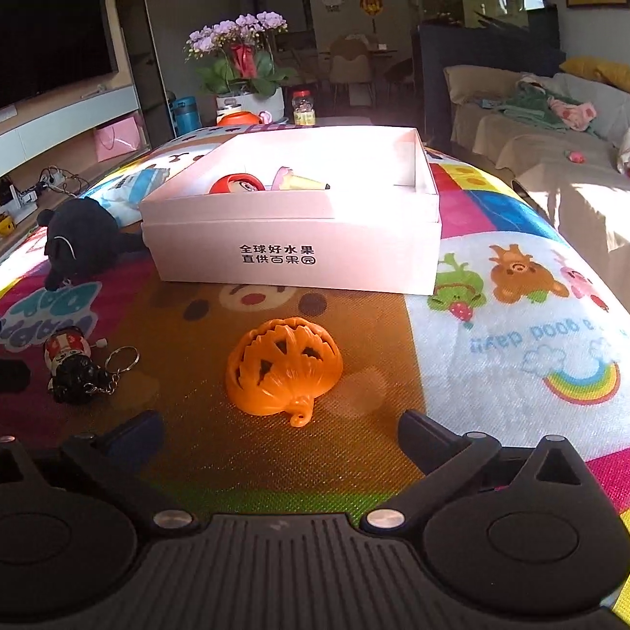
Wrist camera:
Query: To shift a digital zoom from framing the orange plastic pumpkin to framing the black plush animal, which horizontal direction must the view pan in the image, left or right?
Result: left
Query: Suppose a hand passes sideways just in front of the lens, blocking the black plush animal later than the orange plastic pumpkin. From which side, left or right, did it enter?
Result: right
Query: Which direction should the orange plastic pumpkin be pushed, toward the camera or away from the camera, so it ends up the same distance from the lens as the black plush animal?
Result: away from the camera
